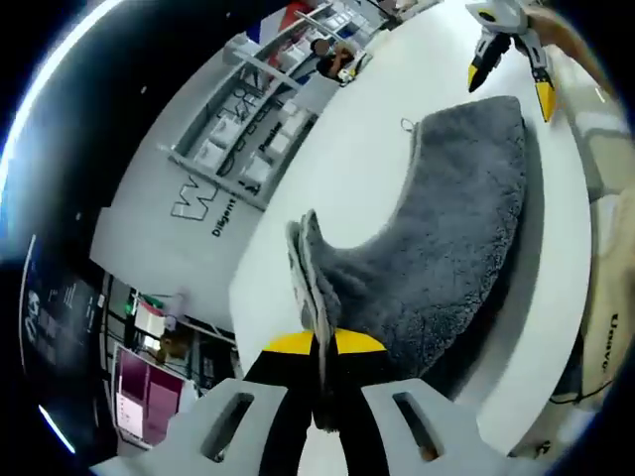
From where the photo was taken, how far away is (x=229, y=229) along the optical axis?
2537 millimetres

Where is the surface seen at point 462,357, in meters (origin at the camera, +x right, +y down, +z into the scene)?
(0.120, 0.101, 0.126)

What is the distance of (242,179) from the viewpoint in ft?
8.315

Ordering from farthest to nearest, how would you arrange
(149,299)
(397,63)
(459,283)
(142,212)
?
(142,212), (149,299), (397,63), (459,283)

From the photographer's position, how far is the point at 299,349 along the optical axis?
0.088 m

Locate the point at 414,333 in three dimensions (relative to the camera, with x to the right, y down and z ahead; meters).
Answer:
(0.078, 0.080, 0.151)

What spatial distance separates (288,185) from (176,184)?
7.015 ft

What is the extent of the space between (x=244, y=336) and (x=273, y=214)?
1.742ft

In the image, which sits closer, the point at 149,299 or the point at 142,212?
the point at 149,299

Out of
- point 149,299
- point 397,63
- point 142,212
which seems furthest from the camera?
point 142,212

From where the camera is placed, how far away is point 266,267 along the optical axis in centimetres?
66.3

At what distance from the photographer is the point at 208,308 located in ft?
7.513

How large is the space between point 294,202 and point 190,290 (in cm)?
225.3

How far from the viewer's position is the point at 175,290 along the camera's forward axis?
6.805 ft

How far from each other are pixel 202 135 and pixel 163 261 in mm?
1680

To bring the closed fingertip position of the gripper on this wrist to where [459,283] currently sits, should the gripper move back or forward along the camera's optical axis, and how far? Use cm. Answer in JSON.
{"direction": "forward", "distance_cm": 2.5}

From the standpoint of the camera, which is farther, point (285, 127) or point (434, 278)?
point (285, 127)

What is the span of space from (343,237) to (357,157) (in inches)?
8.65

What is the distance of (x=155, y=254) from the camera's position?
78.64 inches

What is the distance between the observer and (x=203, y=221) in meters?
2.370

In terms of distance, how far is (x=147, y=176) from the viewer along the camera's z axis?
193.8 cm

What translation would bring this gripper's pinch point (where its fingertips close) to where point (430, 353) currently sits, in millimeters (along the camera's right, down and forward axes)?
(94, 46, 15)

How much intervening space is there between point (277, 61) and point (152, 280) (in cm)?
363.0

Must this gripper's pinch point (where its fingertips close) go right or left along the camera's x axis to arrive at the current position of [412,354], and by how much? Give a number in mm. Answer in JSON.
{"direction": "right", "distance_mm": 78}

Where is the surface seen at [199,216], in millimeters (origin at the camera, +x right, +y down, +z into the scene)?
(-1528, -267, 2339)

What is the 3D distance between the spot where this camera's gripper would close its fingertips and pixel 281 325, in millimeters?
329

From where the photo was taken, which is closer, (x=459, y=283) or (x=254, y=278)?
(x=459, y=283)
